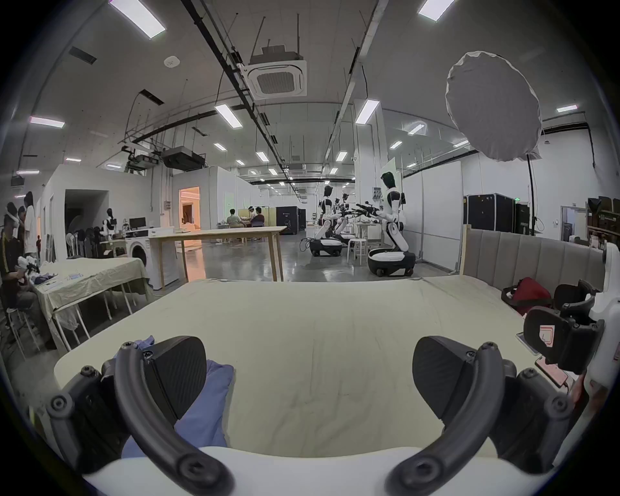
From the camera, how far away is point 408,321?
62.1 cm

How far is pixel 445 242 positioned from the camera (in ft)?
8.250

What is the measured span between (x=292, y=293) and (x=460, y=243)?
2690 millimetres

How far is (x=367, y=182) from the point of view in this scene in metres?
5.655

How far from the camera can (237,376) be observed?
0.379m

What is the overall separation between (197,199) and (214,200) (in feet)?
3.027

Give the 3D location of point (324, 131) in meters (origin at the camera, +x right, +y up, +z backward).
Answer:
(0.593, 4.903, -6.723)

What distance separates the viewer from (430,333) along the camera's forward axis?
519 millimetres

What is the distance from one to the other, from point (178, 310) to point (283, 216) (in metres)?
7.369

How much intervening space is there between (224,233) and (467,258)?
221.4 cm

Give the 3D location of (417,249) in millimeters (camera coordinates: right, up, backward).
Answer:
(2172, -26, -3329)

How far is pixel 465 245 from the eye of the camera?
1.051 m

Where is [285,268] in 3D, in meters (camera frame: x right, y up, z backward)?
(-0.443, -0.361, -3.276)

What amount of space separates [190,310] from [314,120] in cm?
757.0

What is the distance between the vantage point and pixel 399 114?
5233 millimetres

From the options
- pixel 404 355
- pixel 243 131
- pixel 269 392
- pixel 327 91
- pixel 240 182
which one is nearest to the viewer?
pixel 269 392

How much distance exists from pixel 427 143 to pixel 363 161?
3909 millimetres

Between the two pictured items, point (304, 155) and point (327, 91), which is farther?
point (304, 155)

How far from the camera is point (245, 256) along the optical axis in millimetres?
4499

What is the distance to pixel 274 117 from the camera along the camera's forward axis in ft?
19.283

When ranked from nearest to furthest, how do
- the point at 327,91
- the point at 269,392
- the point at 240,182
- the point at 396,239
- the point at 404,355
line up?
1. the point at 269,392
2. the point at 404,355
3. the point at 396,239
4. the point at 327,91
5. the point at 240,182

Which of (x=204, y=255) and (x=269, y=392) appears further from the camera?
(x=204, y=255)

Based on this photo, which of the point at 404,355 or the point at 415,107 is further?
the point at 415,107
